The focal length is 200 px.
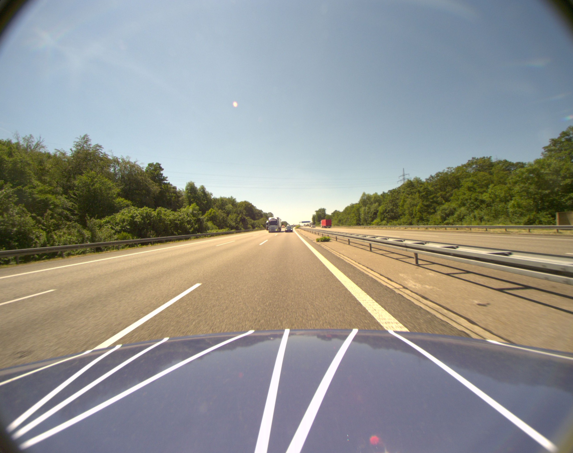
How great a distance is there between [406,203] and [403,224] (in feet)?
15.0

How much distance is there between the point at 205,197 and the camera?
250ft

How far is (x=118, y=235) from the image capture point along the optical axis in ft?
72.2

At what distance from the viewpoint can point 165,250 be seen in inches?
606

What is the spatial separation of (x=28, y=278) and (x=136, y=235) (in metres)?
17.0

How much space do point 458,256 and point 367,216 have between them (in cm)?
6138

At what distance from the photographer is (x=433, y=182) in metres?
57.1

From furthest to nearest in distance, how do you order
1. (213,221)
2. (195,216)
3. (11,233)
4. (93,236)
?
(213,221) → (195,216) → (93,236) → (11,233)

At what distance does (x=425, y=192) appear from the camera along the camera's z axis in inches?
1858

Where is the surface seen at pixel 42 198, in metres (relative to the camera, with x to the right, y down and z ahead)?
(-30.55, -3.82, 25.10)

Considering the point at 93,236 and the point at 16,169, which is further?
the point at 16,169

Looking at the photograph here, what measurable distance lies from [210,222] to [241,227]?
946 inches

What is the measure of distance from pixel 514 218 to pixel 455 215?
730 cm

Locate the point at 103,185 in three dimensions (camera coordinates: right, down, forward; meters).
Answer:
(-34.36, -8.05, 37.54)

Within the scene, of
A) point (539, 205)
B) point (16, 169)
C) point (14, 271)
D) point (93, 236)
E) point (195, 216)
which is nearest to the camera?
point (14, 271)

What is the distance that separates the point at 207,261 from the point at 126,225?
1947 centimetres

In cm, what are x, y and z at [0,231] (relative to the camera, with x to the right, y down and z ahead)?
(-1712, 17, 1199)

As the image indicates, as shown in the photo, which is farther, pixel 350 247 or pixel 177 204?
pixel 177 204

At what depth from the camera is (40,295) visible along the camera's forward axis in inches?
213

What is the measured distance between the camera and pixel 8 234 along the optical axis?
40.8 feet

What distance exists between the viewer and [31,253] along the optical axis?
1060 centimetres

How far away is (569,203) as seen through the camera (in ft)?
76.3

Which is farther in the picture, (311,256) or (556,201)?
(556,201)
